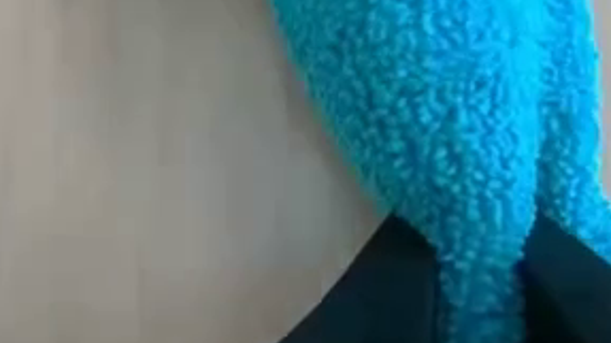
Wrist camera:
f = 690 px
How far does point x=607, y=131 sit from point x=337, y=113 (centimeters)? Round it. About 4cm, straight-line.
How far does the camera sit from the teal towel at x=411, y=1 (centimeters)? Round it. I'd say 9cm.
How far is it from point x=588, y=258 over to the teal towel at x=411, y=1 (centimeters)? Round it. roughly 4cm
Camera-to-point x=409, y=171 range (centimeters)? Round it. The depth is 9cm.
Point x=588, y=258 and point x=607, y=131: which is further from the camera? That would be point x=607, y=131.
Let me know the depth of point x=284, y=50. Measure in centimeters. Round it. About 11cm from the camera.
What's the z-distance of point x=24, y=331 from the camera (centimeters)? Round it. About 10cm from the camera.
